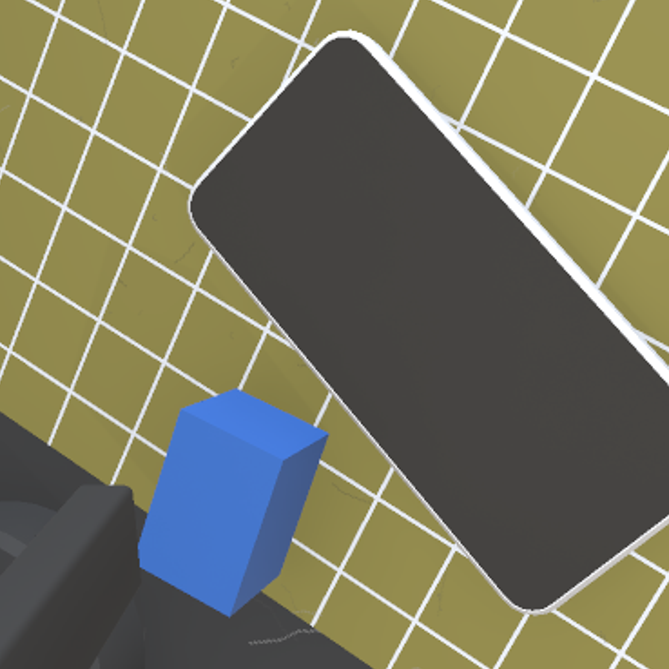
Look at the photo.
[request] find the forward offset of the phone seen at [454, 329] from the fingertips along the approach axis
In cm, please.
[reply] 10.4 cm
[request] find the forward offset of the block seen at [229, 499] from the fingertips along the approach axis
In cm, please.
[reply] 9.4 cm
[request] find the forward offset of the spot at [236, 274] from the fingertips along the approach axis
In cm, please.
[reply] 12.4 cm
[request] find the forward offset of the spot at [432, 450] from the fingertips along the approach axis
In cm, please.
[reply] 10.1 cm
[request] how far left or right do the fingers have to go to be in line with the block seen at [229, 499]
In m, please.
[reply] Left 0.059 m
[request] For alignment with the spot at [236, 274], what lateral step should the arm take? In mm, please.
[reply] Left 61 mm
